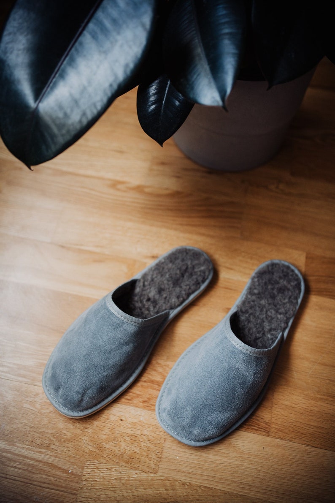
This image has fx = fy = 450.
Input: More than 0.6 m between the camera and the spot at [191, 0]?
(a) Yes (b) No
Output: b
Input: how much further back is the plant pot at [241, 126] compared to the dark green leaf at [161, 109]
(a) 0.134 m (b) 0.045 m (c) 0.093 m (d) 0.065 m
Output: c
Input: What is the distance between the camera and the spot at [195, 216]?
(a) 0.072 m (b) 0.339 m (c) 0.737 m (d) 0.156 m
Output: c
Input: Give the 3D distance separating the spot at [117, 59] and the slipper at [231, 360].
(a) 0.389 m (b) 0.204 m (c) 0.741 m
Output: a
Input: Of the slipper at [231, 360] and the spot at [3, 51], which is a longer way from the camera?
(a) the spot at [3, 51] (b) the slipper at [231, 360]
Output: b
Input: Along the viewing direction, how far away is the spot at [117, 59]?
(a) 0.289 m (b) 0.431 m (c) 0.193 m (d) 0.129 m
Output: b
